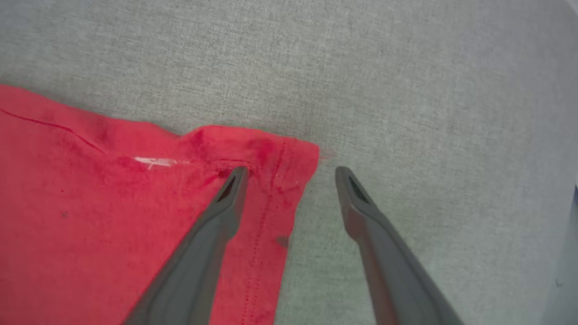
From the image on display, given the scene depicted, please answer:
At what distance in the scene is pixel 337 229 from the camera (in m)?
0.129

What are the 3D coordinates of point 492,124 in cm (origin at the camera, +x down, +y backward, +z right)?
(-2.4, -14.6, 14.0)

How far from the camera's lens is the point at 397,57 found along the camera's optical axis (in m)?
0.134

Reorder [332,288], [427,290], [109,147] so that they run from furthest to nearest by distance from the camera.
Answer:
1. [332,288]
2. [109,147]
3. [427,290]

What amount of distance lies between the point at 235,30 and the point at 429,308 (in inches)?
5.58

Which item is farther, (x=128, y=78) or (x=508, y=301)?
(x=508, y=301)

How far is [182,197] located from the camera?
4.50 inches

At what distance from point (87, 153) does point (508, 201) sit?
263mm

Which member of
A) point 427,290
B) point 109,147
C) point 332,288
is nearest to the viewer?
point 427,290

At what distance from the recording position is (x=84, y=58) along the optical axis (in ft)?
0.356

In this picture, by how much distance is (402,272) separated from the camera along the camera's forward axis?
6.0 centimetres

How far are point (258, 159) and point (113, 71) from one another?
0.088m

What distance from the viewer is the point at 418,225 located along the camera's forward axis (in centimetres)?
13.8

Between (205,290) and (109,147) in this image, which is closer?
(205,290)

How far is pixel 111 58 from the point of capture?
0.111 meters

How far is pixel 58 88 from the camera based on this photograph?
0.107 meters

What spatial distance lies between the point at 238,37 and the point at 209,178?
3.07 inches

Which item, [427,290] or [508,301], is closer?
[427,290]

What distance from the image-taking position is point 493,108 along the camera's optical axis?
0.146 metres

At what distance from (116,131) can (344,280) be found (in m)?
0.150

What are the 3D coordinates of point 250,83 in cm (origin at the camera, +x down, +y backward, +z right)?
(-4.2, -12.0, -2.0)

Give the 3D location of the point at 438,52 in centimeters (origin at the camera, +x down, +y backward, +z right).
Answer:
(-7.0, -13.9, 9.7)

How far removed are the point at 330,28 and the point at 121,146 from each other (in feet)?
0.427
